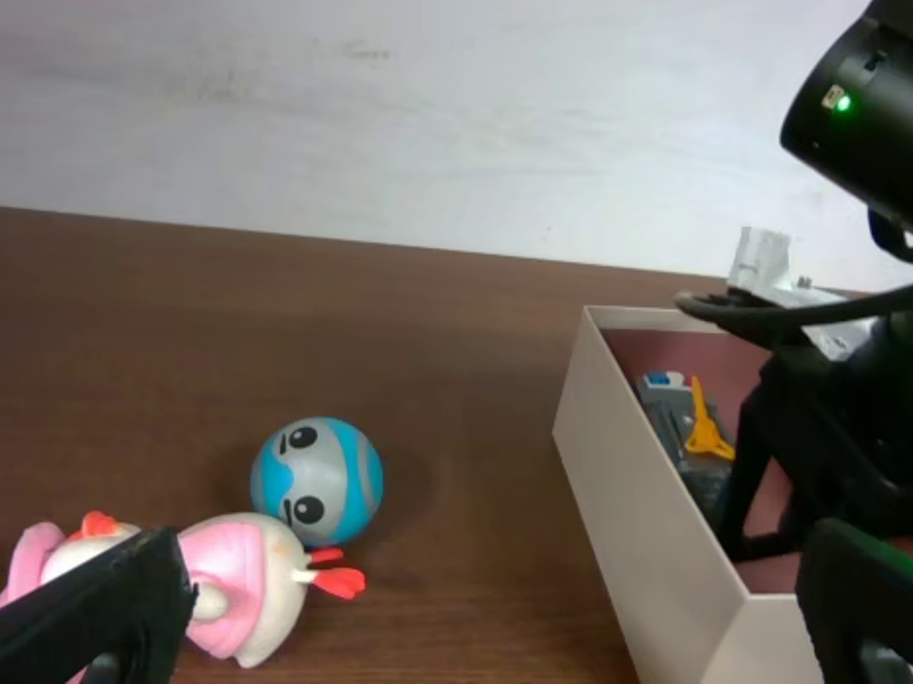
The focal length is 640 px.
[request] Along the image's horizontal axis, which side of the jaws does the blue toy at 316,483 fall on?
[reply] Left
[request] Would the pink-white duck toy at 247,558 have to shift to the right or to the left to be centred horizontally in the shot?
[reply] Right
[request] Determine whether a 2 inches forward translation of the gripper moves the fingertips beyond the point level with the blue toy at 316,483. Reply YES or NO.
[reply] NO
